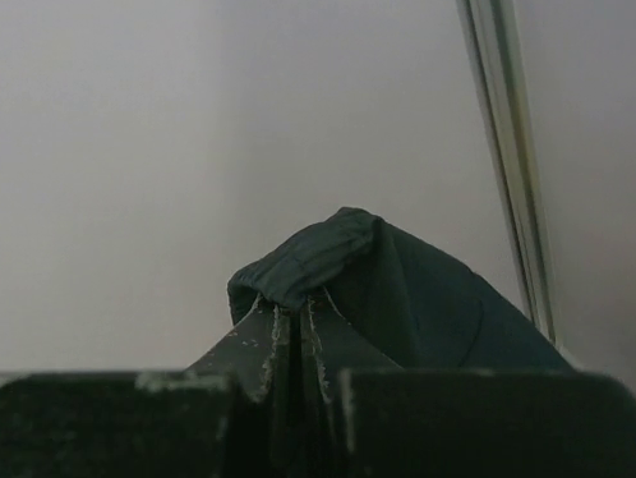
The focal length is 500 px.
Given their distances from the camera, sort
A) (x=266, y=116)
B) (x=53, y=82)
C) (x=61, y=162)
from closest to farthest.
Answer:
(x=53, y=82)
(x=61, y=162)
(x=266, y=116)

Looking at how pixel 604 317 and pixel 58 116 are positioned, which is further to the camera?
pixel 604 317

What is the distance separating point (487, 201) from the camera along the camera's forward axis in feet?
1.76

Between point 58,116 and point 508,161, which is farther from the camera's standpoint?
point 508,161

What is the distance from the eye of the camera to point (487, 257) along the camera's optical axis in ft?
1.92

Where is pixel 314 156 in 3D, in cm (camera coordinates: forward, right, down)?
(42.0, -0.3, -6.9)

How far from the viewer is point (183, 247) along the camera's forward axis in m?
0.41

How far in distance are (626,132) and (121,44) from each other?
353 millimetres

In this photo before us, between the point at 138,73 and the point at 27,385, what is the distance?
33.2 centimetres

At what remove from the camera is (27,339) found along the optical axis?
1.298ft

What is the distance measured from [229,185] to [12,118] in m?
0.16

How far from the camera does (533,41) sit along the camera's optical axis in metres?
0.38

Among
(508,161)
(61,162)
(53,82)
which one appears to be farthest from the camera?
(508,161)

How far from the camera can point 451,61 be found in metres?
0.43

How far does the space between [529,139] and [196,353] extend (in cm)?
37.2

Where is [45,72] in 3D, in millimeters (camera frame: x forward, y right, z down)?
(303, -172, -105)

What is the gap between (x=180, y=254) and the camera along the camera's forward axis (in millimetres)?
415

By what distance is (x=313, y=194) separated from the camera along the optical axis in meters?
0.44

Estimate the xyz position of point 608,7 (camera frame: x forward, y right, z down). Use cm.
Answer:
(30.7, 18.0, -14.4)

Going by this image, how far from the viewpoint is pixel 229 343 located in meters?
0.09

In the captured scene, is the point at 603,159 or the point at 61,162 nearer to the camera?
the point at 61,162

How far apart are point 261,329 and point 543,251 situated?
0.54 metres

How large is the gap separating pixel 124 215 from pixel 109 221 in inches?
0.48
